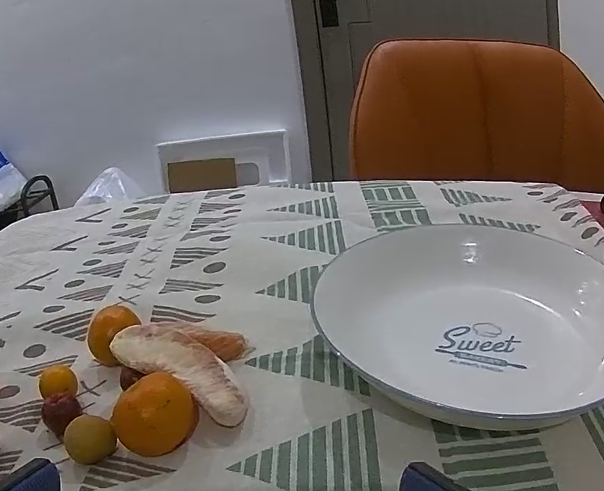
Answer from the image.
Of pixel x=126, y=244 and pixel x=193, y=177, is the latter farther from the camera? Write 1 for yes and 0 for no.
1

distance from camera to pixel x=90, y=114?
183.7 cm

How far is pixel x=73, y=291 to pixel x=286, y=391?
23.2 cm

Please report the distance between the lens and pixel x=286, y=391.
29.1 cm

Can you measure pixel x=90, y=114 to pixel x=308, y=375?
181.5 cm

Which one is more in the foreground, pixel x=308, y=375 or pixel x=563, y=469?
pixel x=563, y=469

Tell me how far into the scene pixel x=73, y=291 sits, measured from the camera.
42.3 cm

